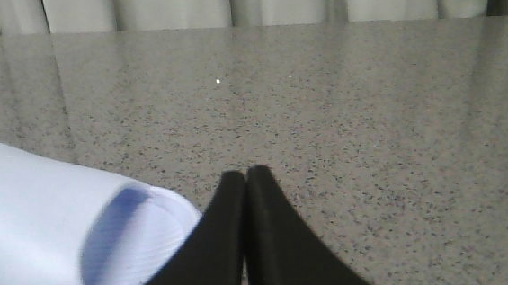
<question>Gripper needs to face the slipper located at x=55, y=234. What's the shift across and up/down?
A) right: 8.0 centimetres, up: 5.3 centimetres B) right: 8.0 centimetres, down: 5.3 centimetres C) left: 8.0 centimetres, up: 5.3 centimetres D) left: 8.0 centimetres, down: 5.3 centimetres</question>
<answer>D)</answer>
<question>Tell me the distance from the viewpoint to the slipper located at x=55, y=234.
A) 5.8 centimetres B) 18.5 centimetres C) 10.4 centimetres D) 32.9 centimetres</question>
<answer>B)</answer>
